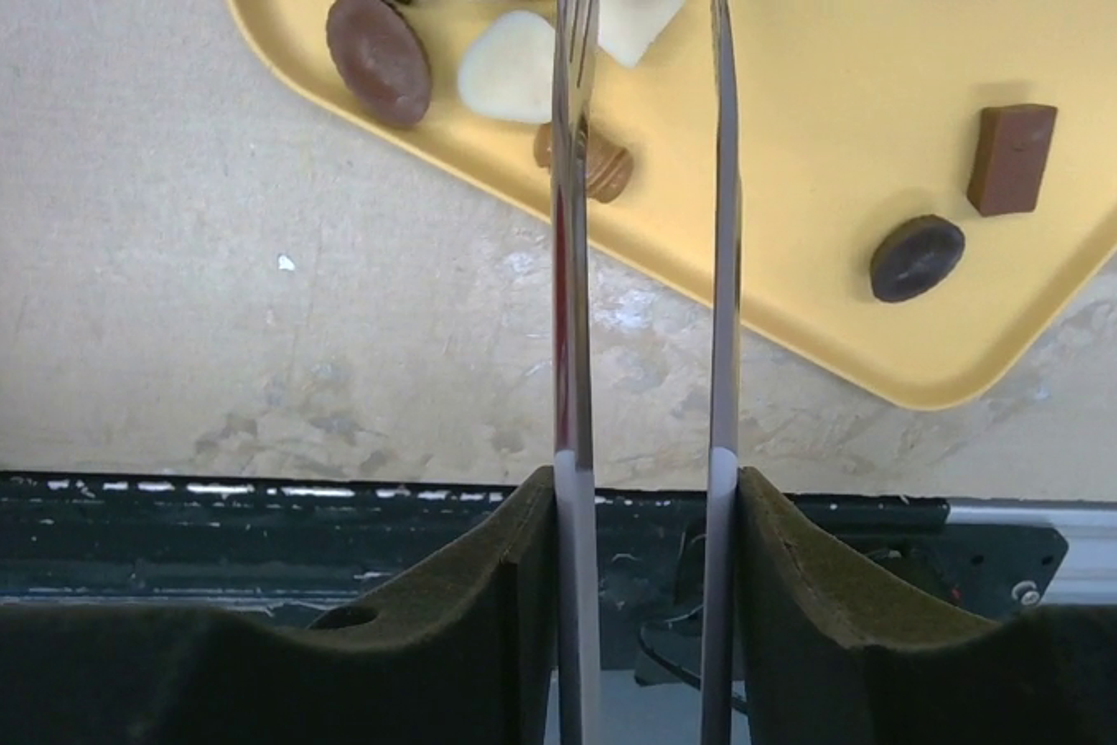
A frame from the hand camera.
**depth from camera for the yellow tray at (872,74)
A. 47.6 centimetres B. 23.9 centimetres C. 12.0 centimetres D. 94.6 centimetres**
B

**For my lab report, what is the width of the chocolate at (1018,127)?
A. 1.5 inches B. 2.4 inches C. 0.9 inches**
C

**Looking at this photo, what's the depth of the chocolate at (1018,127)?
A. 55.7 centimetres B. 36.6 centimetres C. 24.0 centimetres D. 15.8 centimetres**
C

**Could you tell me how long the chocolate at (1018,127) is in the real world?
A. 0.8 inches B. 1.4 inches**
B

